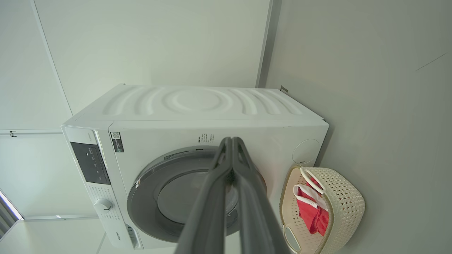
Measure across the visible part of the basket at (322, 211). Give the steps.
True size ≈ 26.2 cm
Endpoints: (280, 207), (362, 215)
Size in pixels = √((362 − 280)² + (215 − 207)²) = 82 px
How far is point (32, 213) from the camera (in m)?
1.309
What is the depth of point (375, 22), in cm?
44.5
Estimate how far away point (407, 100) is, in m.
0.369
